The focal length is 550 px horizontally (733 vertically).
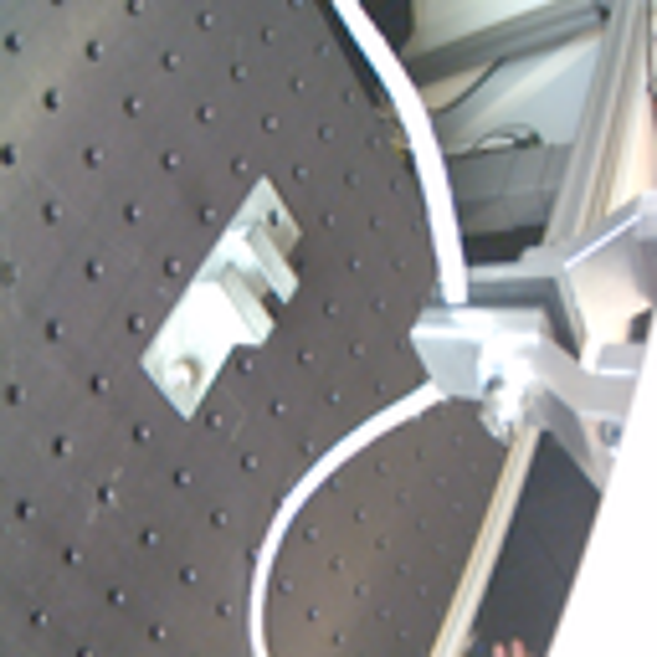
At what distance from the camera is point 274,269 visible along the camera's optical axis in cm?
23.9

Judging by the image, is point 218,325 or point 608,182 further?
point 608,182

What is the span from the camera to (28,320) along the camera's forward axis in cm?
19.9

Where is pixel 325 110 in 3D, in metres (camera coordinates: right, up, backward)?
(0.000, 0.091, -0.288)

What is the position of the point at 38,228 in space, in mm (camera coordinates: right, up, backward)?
(-117, 32, -201)

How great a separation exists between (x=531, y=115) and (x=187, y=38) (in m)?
0.965

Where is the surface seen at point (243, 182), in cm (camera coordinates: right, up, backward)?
(-3.9, 5.5, -25.9)

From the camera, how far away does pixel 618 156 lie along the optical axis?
554 mm

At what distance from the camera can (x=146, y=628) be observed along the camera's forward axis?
231 millimetres

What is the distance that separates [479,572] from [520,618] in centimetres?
9.3

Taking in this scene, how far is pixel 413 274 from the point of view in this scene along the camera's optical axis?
0.331 metres

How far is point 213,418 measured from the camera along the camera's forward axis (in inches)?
9.92

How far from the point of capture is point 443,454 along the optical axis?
0.352m

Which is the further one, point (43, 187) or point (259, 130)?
point (259, 130)

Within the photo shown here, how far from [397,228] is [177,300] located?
14.2 centimetres

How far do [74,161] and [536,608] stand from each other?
44.7cm

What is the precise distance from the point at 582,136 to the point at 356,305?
0.393 metres

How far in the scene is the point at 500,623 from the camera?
448mm

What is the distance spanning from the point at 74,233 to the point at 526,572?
42.5cm

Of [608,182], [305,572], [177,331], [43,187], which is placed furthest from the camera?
[608,182]

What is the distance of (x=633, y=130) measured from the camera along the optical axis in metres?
0.571

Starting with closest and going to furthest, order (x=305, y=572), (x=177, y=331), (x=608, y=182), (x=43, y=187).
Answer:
(x=43, y=187) < (x=177, y=331) < (x=305, y=572) < (x=608, y=182)

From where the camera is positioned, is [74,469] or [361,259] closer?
[74,469]
